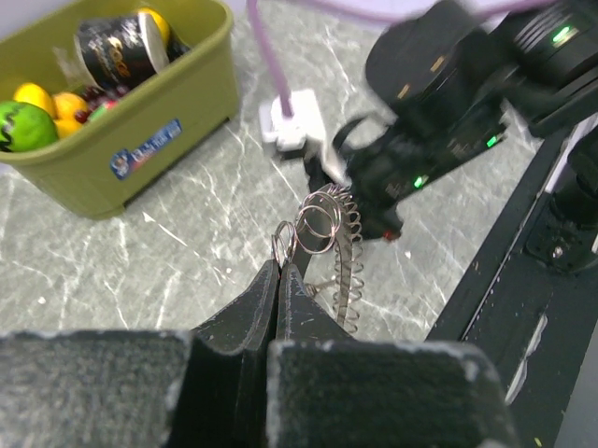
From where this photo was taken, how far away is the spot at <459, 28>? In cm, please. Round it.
About 19 centimeters.
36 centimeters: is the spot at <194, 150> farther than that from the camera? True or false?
True.
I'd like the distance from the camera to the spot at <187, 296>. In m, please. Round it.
About 0.48 meters.
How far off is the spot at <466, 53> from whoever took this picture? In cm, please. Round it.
About 20 centimeters.
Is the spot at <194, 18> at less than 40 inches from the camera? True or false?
True.
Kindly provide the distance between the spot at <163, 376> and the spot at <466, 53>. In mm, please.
About 227 millimeters.
